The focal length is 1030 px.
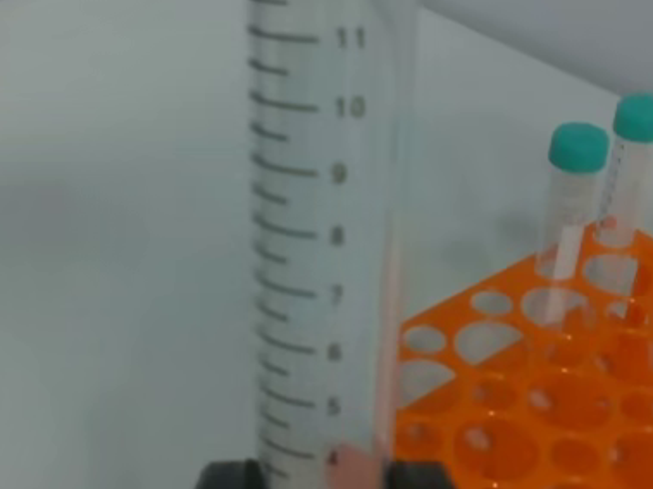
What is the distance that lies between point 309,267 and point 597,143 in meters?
0.312

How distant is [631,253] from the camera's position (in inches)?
17.36

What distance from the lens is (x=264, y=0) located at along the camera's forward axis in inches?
3.68

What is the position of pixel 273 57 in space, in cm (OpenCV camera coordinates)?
(-0.5, -1.7, 9.5)

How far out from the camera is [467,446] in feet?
1.200

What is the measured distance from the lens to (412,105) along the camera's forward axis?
1.958 ft

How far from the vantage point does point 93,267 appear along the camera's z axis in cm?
51.1

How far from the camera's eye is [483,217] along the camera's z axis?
0.562 meters

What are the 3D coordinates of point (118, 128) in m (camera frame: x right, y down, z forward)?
(-0.125, -0.070, 0.622)

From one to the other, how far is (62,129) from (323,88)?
548mm

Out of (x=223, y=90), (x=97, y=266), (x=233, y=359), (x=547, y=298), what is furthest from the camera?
(x=223, y=90)

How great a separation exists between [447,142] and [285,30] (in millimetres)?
537

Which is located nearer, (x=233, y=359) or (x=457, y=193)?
(x=233, y=359)

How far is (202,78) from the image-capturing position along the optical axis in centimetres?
67.6

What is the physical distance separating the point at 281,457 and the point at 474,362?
0.306 meters

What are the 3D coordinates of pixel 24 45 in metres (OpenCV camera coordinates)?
(-0.204, -0.135, 0.702)

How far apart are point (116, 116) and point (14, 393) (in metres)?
0.240

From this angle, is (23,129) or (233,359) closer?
(233,359)

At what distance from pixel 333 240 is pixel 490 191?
1.614 ft

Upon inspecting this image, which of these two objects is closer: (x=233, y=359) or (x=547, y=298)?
(x=547, y=298)

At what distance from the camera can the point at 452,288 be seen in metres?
0.511

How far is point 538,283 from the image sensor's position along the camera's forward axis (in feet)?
1.382

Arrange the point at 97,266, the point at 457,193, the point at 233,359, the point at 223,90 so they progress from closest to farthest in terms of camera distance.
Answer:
the point at 233,359
the point at 97,266
the point at 457,193
the point at 223,90
